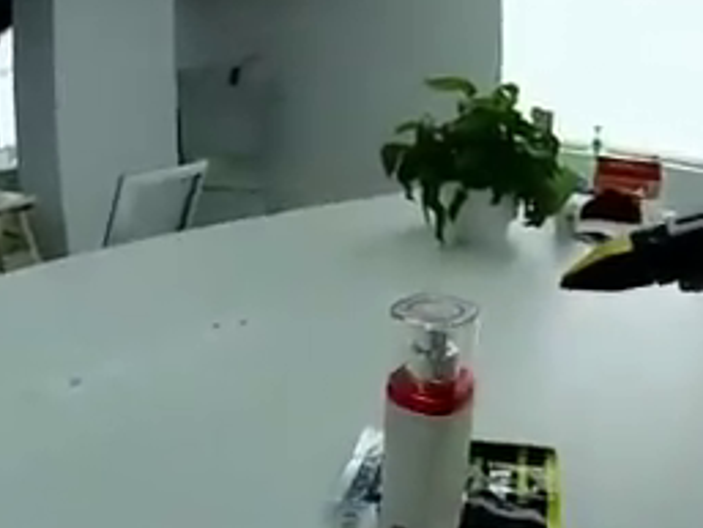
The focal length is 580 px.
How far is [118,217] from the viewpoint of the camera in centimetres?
121.1

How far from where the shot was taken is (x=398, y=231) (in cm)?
126.5

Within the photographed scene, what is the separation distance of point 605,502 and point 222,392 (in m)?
0.354

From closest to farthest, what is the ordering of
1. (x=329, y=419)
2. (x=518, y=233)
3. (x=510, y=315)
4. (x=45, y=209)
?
(x=329, y=419)
(x=510, y=315)
(x=518, y=233)
(x=45, y=209)

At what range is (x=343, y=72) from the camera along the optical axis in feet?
9.869

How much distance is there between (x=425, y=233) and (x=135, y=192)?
0.652 m

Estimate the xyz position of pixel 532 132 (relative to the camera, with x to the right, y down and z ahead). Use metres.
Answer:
(0.352, -0.261, 1.074)

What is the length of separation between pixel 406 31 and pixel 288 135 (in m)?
0.954

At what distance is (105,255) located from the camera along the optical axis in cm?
106.2

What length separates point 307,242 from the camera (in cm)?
117.1

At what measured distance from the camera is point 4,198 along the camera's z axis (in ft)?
7.565

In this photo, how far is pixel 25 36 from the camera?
256.1 centimetres

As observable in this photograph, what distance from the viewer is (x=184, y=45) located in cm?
374.0

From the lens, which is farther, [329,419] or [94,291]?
[94,291]

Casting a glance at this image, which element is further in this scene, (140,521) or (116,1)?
(116,1)

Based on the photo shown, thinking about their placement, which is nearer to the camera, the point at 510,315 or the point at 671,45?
the point at 510,315

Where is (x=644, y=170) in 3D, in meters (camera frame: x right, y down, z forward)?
(0.882, -0.298, 1.573)

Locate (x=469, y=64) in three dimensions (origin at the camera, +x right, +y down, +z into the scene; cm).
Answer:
(55.8, -95.1, 258.9)

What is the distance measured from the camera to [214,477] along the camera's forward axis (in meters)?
0.396

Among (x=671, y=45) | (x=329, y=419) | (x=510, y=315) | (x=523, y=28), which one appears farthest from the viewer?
(x=523, y=28)

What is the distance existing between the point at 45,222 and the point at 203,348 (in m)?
2.546

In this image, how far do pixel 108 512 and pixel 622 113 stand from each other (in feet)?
8.115

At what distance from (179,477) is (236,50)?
3.468m
